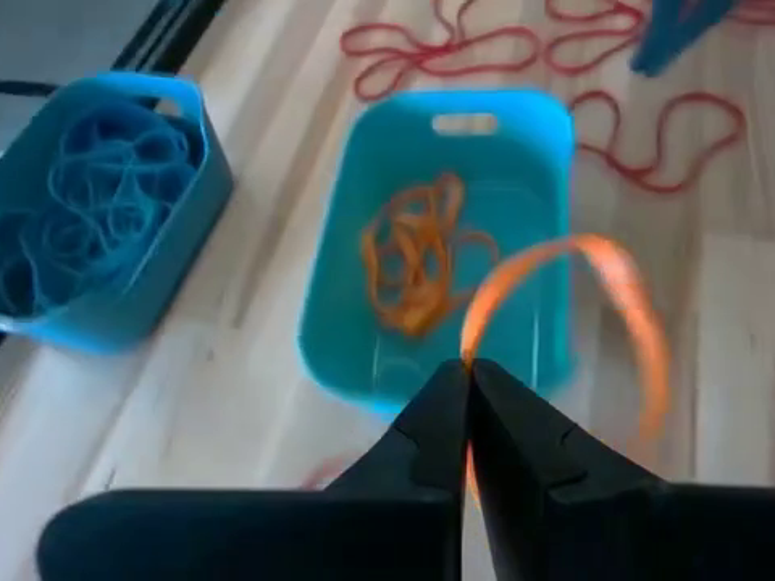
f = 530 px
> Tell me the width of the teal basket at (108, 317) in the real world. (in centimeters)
14.9 cm or so.
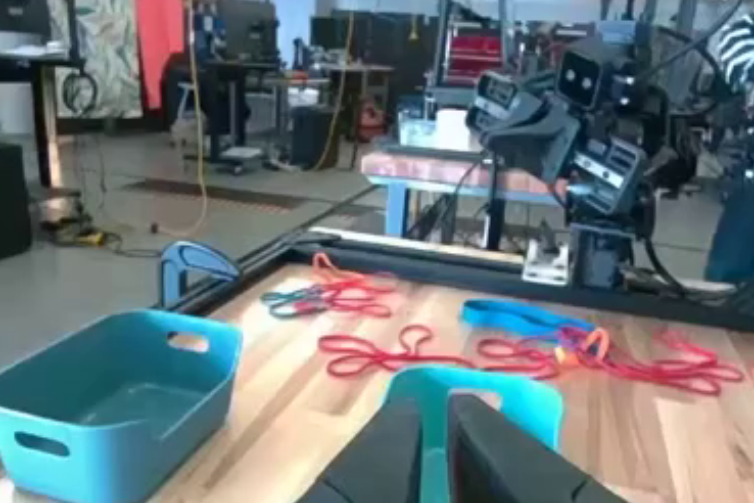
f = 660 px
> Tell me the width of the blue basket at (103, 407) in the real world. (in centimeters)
15.7 cm or so.
